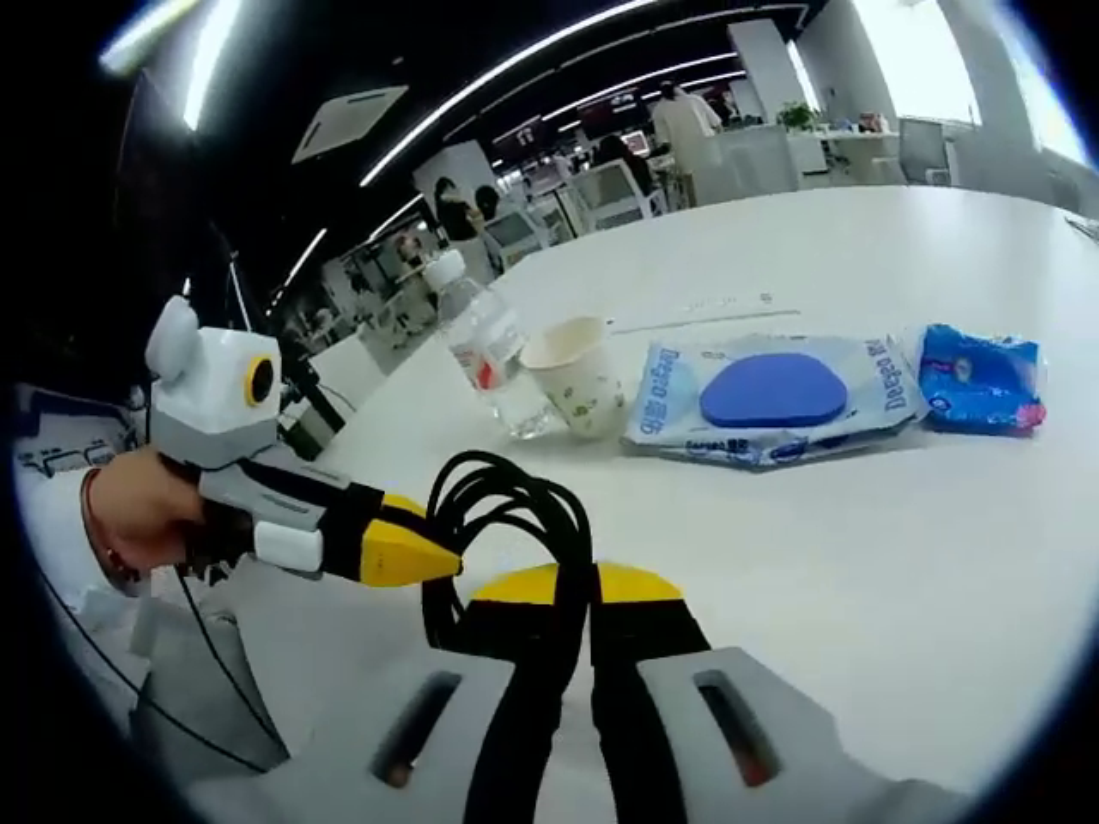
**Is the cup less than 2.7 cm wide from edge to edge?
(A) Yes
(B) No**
B

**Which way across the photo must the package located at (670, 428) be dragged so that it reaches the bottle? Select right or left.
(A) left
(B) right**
A

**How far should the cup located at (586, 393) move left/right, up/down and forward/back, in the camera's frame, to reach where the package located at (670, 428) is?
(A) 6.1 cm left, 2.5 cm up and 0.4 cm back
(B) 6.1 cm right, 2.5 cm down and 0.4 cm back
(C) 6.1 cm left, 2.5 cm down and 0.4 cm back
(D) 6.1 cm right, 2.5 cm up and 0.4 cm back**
B

